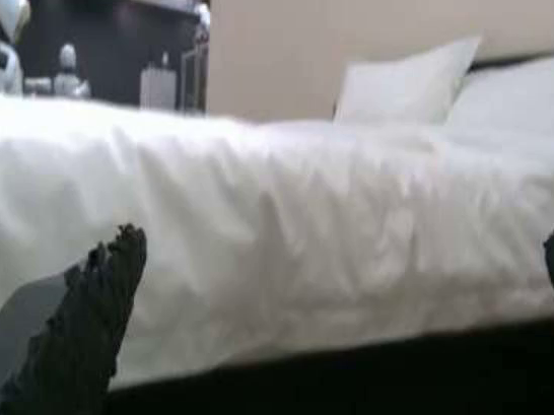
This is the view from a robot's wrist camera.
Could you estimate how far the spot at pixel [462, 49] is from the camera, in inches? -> 69.9
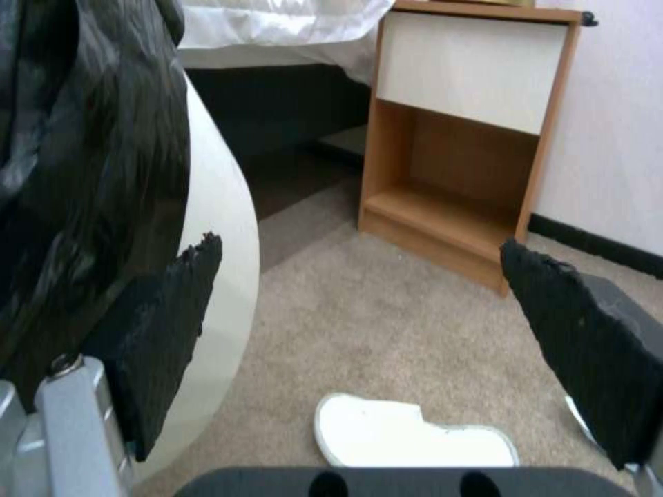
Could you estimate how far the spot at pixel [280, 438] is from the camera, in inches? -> 17.6
